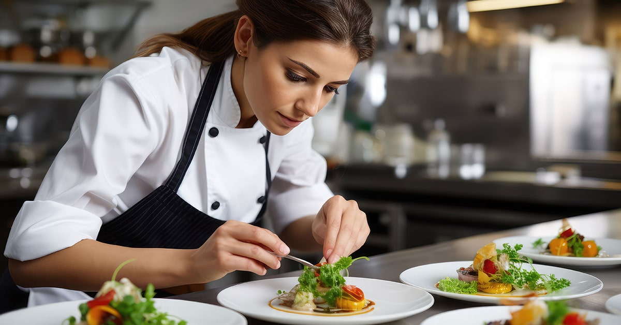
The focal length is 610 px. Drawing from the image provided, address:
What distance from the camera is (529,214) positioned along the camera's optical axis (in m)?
3.77

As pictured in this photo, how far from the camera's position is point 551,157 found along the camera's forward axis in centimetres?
475

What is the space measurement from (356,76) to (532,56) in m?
1.47

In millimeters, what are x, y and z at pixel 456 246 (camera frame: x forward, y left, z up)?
(1779, -425, -243)

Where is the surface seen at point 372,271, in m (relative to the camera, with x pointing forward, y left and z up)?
(1.44, -0.15, -0.26)

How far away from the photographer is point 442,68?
207 inches

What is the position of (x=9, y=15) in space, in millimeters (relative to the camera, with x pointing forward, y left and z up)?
(4516, 2219, 1082)

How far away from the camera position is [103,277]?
121cm

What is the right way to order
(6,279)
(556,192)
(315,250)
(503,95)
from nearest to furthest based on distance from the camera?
1. (6,279)
2. (315,250)
3. (556,192)
4. (503,95)

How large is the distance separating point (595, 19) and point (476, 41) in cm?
92

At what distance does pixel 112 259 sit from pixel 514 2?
417 centimetres

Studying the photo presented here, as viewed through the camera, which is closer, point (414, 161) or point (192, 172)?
point (192, 172)

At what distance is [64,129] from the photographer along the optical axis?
4.84m

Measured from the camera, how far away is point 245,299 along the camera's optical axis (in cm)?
112

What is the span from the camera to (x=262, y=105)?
1409 millimetres

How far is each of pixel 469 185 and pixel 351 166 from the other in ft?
3.68

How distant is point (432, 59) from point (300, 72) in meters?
4.20

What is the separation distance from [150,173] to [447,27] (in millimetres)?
4306

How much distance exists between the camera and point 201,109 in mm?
1541

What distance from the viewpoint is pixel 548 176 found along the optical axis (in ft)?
13.9

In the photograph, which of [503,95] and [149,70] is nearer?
[149,70]

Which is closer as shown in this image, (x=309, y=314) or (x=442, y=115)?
(x=309, y=314)

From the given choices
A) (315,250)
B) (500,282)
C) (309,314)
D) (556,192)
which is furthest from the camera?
(556,192)
